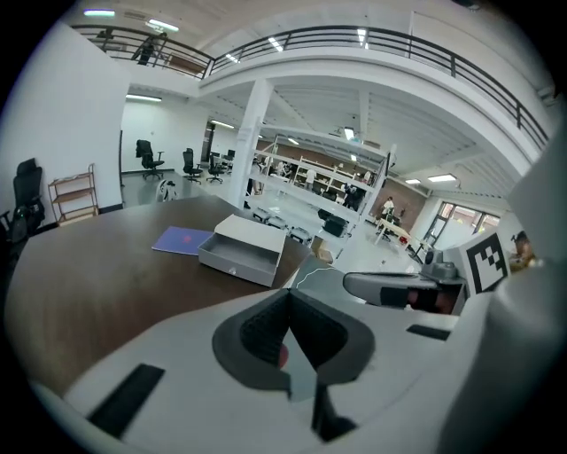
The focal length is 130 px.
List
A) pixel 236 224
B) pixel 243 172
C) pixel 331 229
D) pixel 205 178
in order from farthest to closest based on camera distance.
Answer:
pixel 205 178, pixel 243 172, pixel 331 229, pixel 236 224

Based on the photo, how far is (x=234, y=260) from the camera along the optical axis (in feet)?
1.42

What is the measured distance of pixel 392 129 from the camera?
205.3 centimetres

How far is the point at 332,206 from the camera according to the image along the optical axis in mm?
1815

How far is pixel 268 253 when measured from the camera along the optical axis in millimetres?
491

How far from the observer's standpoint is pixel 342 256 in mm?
2698

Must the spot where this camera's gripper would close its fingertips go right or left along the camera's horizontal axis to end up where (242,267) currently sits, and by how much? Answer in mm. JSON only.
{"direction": "left", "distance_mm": 130}

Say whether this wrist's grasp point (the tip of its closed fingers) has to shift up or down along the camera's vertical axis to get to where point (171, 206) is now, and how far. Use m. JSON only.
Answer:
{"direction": "up", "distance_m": 0.152}

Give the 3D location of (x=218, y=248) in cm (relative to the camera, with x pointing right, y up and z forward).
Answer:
(-24.4, -9.0, 44.7)

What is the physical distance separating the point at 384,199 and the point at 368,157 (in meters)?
4.59

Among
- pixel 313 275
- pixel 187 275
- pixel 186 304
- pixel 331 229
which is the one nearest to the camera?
pixel 186 304

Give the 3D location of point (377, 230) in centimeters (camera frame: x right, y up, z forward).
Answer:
(388.2, -29.8, 498.1)

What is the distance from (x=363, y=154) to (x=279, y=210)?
155.4 cm

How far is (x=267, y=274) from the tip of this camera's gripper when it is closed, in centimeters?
26.6

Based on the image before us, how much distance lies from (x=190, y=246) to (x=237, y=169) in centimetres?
208.0

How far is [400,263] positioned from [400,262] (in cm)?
7.5

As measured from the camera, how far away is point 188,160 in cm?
363.2

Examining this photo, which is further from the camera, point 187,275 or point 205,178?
point 205,178

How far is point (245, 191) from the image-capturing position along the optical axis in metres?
2.42

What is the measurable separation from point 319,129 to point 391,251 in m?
4.90

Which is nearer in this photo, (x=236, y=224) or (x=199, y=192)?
(x=236, y=224)

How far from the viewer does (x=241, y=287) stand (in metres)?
0.35

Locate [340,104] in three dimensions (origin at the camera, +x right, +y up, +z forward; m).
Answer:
(1.114, 2.443, 2.055)

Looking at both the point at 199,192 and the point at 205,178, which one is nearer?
the point at 199,192

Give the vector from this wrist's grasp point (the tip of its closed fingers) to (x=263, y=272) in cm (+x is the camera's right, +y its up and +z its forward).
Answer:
(-7.0, -8.1, 24.3)

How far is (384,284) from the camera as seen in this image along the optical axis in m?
0.12

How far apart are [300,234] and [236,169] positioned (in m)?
1.58
